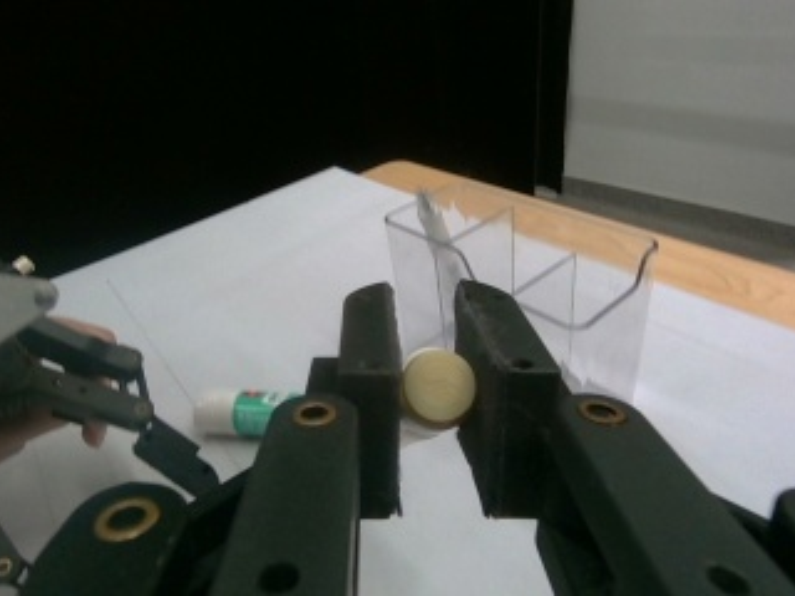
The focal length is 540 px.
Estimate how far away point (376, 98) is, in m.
1.313
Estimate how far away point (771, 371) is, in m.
0.297
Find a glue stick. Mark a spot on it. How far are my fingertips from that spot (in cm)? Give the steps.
Where the fingertips would meet: pixel (419, 328), depth: about 11.2 cm
Glue stick: pixel (232, 410), depth: about 30.3 cm
Forward = object depth - fingertip depth = 30.3 - 11.2 = 19.1 cm
Right of the fingertips: about -9.0 cm
Down from the fingertips: about 5.8 cm
Straight-line distance = sqrt(forward^2 + right^2 + down^2) = sqrt(19.1^2 + (-9.0)^2 + 5.8^2) = 21.9 cm
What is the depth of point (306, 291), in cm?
44.2
